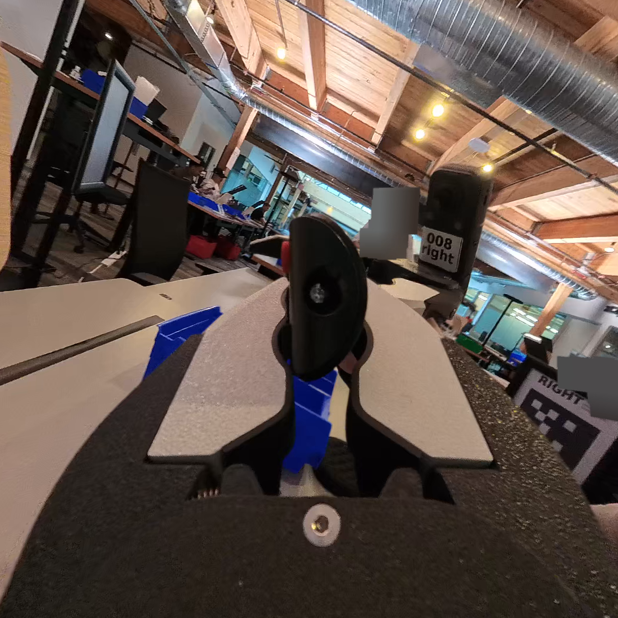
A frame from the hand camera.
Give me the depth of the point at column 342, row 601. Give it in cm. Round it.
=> 4 centimeters
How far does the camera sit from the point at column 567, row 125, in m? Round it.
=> 2.18 meters
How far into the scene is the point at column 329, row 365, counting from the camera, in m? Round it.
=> 0.09 meters
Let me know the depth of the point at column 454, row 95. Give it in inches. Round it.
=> 116 inches
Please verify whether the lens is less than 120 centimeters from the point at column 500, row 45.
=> no
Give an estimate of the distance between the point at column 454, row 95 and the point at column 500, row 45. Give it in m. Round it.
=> 1.13 meters
